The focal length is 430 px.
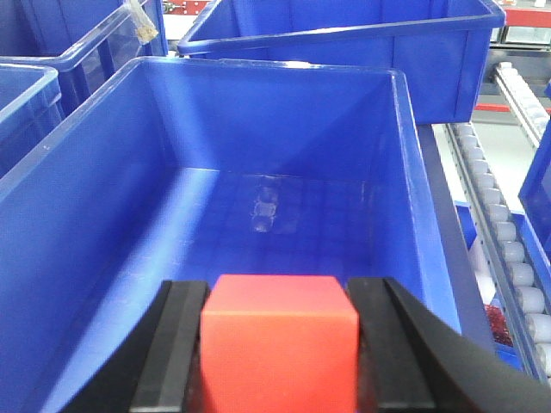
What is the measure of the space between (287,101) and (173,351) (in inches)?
20.11

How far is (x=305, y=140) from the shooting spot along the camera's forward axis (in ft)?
1.973

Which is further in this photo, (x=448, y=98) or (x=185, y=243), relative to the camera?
(x=448, y=98)

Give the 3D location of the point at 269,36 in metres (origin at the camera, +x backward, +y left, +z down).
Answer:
(-0.637, 0.006, -0.232)

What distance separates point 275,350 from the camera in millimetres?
93

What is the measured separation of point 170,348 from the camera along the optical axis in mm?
85

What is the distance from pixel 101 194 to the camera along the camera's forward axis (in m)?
0.486

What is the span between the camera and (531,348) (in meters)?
0.449

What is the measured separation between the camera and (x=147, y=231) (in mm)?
554

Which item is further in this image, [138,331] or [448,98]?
[448,98]

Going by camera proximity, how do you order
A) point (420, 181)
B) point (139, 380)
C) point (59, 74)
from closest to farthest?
point (139, 380) → point (420, 181) → point (59, 74)

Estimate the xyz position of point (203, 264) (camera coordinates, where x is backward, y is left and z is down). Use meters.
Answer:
(-0.509, 0.084, 0.087)

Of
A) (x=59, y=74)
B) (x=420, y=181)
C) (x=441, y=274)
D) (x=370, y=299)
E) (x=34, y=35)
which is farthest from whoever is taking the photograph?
(x=34, y=35)

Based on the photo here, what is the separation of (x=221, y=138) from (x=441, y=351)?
56.8 cm

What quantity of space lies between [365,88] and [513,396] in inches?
20.16

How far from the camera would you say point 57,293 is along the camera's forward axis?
419 millimetres

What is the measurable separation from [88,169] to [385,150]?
1.090 ft

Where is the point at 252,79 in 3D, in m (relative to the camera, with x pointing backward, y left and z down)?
(-0.561, 0.028, -0.148)

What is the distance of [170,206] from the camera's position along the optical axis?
595 mm

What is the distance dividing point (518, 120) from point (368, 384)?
864 mm

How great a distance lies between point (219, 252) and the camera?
52.4cm

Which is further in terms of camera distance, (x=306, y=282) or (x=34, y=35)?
(x=34, y=35)

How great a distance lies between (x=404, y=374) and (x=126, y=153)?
0.514 meters
